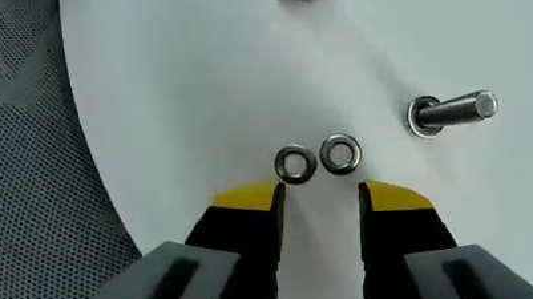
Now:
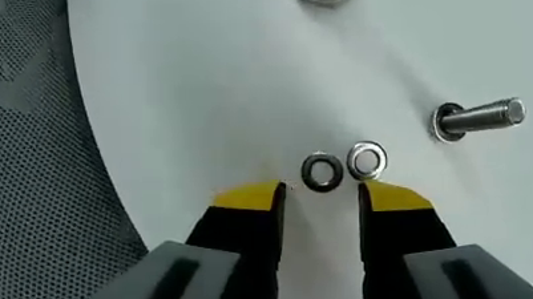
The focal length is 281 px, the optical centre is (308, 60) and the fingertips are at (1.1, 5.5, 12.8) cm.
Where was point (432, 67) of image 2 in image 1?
[409, 59]
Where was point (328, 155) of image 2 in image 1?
[302, 148]
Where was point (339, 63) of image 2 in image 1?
[315, 56]
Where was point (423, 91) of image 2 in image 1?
[400, 84]
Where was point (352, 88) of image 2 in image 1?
[327, 81]
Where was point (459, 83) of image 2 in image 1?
[439, 75]
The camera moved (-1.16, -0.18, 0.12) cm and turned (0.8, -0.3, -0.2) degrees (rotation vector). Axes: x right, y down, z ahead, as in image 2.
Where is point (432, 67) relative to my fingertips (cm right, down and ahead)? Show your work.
Same point in image 1: (409, 59)
Lens distortion: too large to triangulate
Depth ≈ 13.8 cm
Right of the camera ≈ 6.5 cm
Down from the camera ≈ 0.4 cm
From the fingertips = (right, down, depth) − fingertips = (6.5, 0.4, 13.8) − (1.1, 5.5, 12.8) = (5.4, -5.1, 1.0) cm
If I closed now, would that point be between the fingertips? no
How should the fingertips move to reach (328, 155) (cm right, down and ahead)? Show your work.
Same point in image 1: (302, 148)
Lens distortion: small
With the camera's turn undone = (302, 148) rotated by (-0.8, 0.3, 0.2) degrees = (303, 152)
Shift in x = 303 − 328 = -25 px
Pixels from centre = 303 − 308 = -5 px
Depth = (focal length × move right − pixels from centre × move ahead) ÷ shift = (281 × (-1.16) − (-5) × 0.12) ÷ (-25) = (-325.96 − (-0.6)) ÷ (-25) = -325.36 ÷ (-25) = 13.0 cm
Right of the camera ≈ 1.0 cm
Down from the camera ≈ 4.6 cm
From the fingertips = (right, down, depth) − fingertips = (1.0, 4.6, 13.0) − (1.1, 5.5, 12.8) = (-0.1, -0.9, 0.2) cm
If I closed now, would that point be between the fingertips? yes
